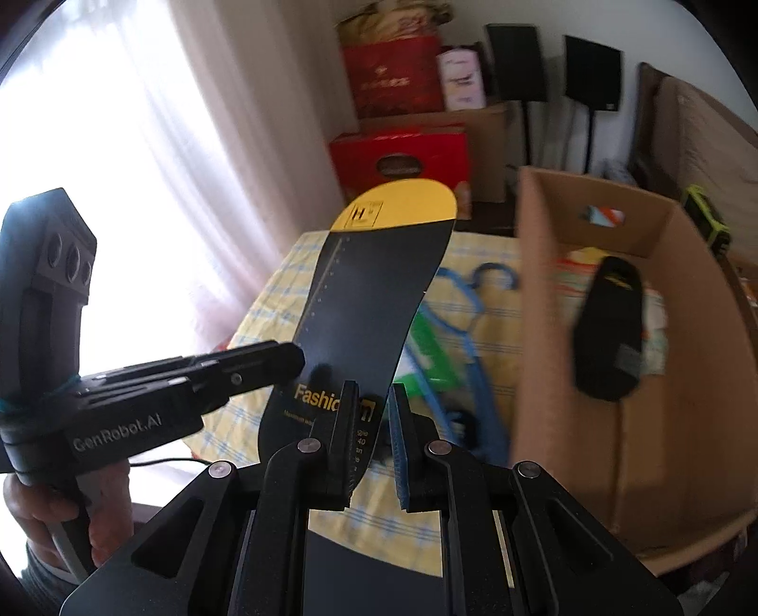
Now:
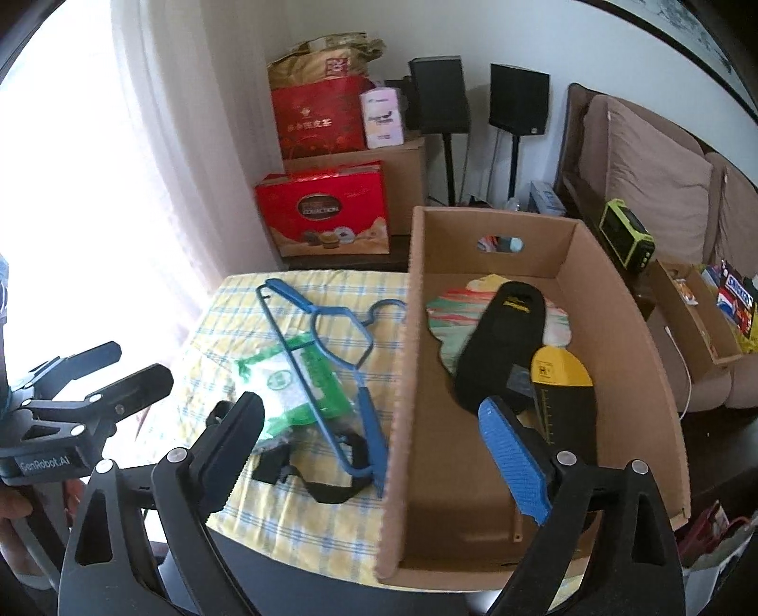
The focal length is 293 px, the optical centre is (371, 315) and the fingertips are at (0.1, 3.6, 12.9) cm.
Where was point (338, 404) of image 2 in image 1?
[447, 375]
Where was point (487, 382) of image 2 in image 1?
[597, 359]
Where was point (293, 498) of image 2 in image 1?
[390, 482]
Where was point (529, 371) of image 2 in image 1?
[634, 352]
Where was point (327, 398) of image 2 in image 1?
[437, 367]
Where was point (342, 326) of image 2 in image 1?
[444, 289]
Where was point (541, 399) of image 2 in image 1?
[644, 382]
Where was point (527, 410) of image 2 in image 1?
[631, 392]
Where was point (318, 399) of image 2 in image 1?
[427, 369]
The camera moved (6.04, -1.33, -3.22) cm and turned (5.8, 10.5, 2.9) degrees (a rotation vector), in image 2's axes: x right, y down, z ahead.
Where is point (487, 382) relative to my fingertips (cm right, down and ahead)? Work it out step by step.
Match in image 1: (597, 359)
Lens distortion: too large to triangulate
Depth by eye ≈ 28.1 cm
Right of the camera ≈ 12.1 cm
Down from the camera ≈ 7.0 cm
Offset = (right, down, depth) − fingertips = (12.1, 7.0, 28.1) − (0.1, 3.6, 12.9) = (12.0, 3.4, 15.2) cm
Between the fingers? no
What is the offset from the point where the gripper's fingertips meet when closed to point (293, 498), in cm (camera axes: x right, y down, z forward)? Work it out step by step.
Match in image 1: (390, 482)
Lens distortion: too large to triangulate
Depth by eye ≈ 24.0 cm
Right of the camera ≈ -7.6 cm
Down from the camera ≈ 18.0 cm
Offset = (right, down, depth) − fingertips = (-7.6, 18.0, 24.0) − (0.1, 3.6, 12.9) = (-7.7, 14.4, 11.1) cm
Between the fingers? no
